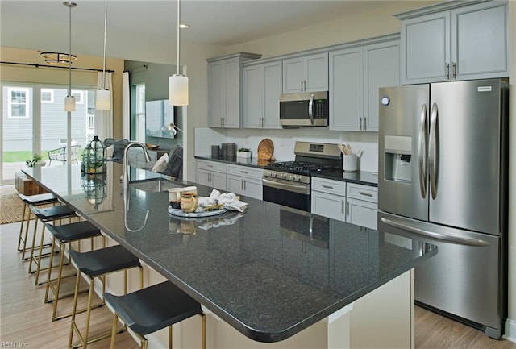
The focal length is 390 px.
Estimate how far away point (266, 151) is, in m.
5.441
